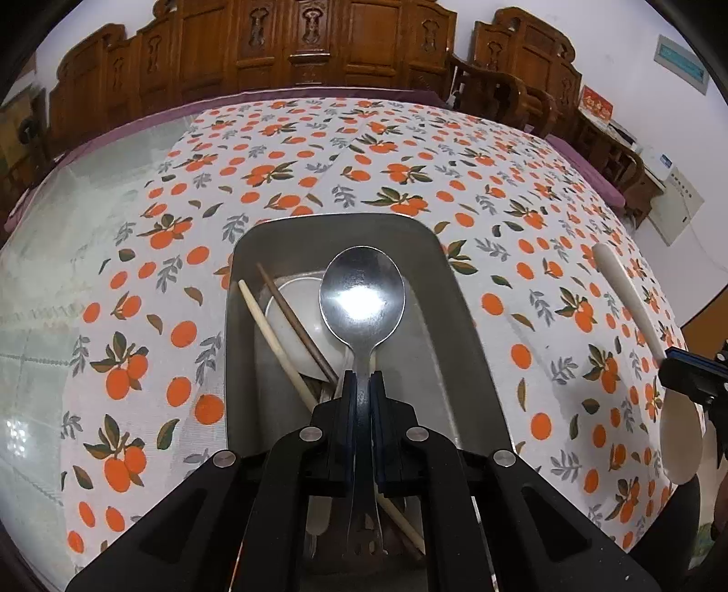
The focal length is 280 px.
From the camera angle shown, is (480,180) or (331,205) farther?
(480,180)

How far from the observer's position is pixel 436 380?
0.175 metres

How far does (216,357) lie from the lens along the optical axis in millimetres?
165

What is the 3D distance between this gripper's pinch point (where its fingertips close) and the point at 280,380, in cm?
6.1

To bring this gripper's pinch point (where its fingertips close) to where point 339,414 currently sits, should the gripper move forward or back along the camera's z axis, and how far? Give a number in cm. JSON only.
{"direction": "back", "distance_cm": 3.8}

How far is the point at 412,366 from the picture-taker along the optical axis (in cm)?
17.9

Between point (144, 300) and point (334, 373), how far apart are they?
0.578ft

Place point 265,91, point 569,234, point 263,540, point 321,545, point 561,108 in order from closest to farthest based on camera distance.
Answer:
point 263,540 < point 321,545 < point 569,234 < point 265,91 < point 561,108

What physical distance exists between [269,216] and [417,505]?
0.255m

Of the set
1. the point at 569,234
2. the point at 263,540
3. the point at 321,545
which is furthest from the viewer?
the point at 569,234

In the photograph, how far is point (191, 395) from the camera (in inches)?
5.87

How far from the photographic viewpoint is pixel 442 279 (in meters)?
0.166

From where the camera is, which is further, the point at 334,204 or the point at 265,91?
the point at 265,91

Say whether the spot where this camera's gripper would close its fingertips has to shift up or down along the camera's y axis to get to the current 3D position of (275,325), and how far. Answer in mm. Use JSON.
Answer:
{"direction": "up", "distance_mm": 26}

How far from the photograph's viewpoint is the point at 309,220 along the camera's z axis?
6.52 inches

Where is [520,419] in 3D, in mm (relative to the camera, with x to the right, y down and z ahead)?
(111, 77, 165)

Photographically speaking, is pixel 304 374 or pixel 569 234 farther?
pixel 569 234

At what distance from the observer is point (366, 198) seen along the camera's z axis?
266 mm

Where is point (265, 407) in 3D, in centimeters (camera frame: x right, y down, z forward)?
(-5.8, 5.8, 15.2)

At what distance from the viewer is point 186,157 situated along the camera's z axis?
295 millimetres

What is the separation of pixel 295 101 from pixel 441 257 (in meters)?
0.496

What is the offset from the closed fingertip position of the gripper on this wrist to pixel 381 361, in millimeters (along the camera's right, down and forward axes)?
(12, -2, 47)

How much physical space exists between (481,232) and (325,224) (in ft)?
0.567

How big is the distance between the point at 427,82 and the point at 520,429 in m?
1.282

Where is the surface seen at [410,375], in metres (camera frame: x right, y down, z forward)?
(0.030, 0.042, 0.175)

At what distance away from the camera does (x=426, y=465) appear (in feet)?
0.221

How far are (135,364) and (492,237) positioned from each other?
1.105ft
